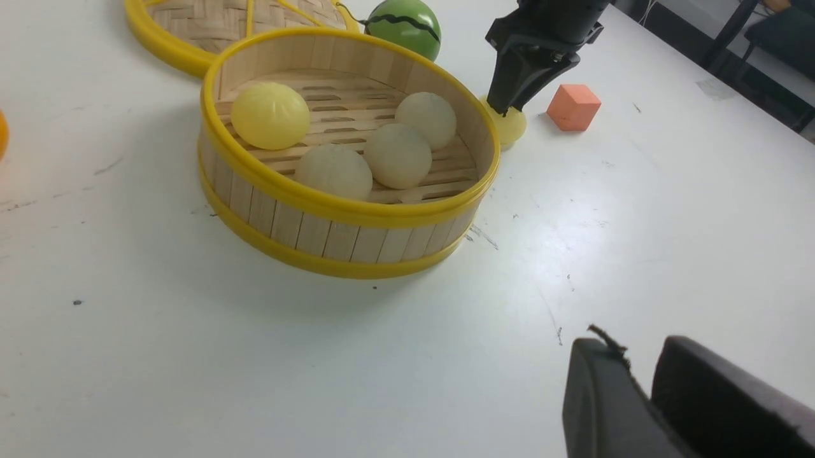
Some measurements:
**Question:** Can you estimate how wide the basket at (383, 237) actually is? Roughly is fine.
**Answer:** About 20 cm

